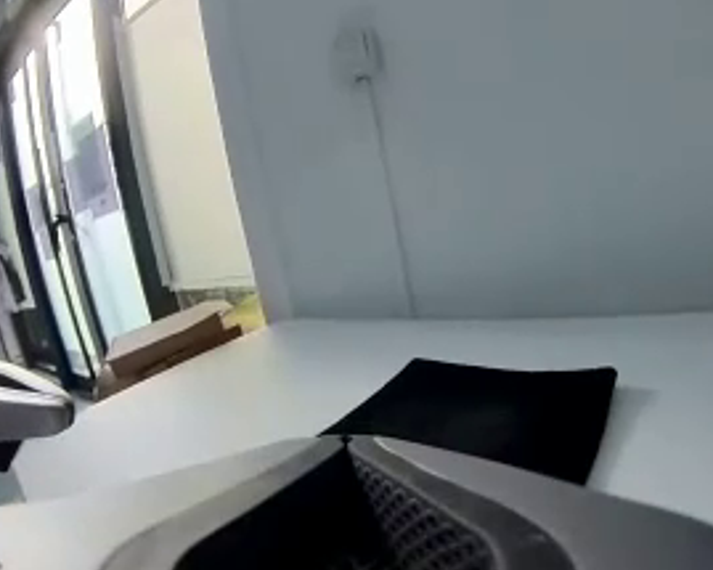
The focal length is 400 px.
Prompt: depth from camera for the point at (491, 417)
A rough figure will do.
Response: That's 15 inches.

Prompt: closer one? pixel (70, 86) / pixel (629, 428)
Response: Pretty sure it's pixel (629, 428).

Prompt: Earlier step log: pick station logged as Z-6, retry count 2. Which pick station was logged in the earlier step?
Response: The pick station was logged as Z-6.

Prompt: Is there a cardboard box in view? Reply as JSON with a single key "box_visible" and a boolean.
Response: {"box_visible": true}

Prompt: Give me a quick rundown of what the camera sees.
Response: A white tabletop against a plain pale wall, with a flat black item lying on it and the gripper's grey jaws in the foreground. A white cable runs down the wall from a small white fitting. On the left there are dark-framed glass doors and an open-looking brown cardboard box beyond the table.

